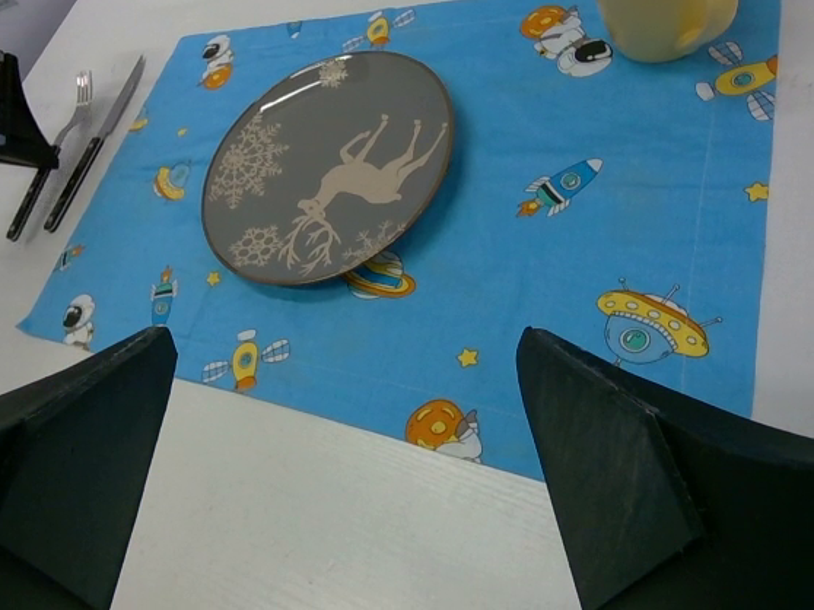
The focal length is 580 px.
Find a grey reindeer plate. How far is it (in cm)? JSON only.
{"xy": [336, 161], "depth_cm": 44.6}
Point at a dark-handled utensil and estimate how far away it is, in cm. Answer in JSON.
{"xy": [89, 156], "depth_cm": 61.2}
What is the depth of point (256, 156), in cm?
48.4
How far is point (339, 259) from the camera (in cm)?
38.9
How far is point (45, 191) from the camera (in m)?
0.623
